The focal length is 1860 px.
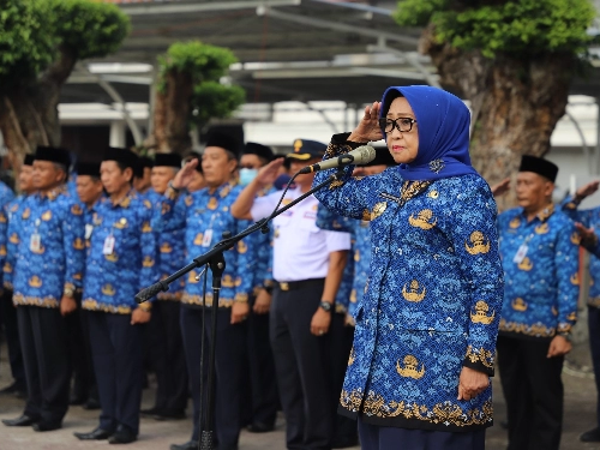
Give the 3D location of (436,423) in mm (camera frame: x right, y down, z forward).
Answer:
(519, 754, 7075)

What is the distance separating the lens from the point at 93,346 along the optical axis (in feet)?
45.3

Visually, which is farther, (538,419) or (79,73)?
(79,73)

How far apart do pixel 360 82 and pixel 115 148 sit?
15866 mm

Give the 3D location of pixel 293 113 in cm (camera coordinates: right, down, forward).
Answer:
(-20, -331, 5512)

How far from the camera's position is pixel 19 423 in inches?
568

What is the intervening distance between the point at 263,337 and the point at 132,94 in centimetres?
2219

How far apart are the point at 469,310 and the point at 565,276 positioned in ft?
16.6

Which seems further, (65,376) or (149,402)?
(149,402)

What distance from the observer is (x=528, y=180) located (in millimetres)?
12574

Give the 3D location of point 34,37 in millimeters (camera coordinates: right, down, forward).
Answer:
(-2670, -1880, 18648)

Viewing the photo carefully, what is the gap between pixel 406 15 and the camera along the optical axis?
16.8 m

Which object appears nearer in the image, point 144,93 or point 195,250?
point 195,250

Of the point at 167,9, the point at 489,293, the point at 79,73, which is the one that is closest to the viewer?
the point at 489,293

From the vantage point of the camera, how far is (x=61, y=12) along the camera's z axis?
67.0ft

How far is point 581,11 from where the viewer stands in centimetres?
1528

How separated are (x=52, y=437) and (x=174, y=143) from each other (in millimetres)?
10825

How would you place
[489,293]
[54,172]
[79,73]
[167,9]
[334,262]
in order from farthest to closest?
[79,73] → [167,9] → [54,172] → [334,262] → [489,293]

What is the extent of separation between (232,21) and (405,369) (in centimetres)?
1728

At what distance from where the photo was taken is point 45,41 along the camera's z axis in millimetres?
18845

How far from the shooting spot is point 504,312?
12528 mm

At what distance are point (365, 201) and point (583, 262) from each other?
49.4ft

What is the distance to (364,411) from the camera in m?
7.29
